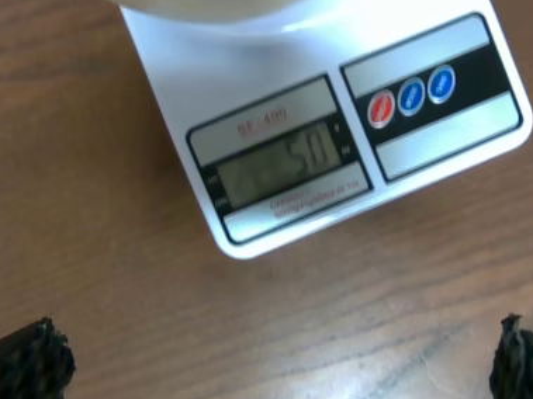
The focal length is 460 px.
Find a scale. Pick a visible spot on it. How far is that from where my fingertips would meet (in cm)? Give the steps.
Where the fingertips would meet: at (280, 355), depth ≈ 9.5 cm
Scale: at (339, 100), depth ≈ 19.8 cm
Ahead = object depth − fingertip depth = 19.8 − 9.5 = 10.3 cm
Right of the fingertips ≈ 2.4 cm
Down from the fingertips ≈ -7.4 cm
Total distance = √(ahead² + right² + down²) = √(10.3² + 2.4² + (-7.4)²) = 12.9 cm
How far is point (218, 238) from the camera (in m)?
0.20
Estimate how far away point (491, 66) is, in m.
0.20
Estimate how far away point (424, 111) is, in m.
0.20
